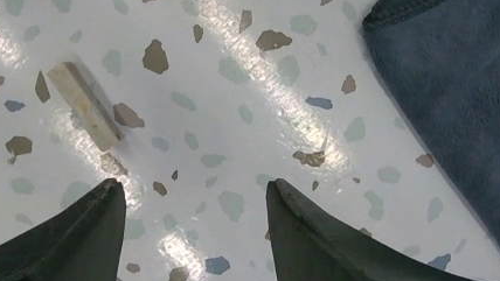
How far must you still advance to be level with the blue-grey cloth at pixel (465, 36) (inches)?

5.0in

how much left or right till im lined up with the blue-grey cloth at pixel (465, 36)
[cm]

right: 15.2cm

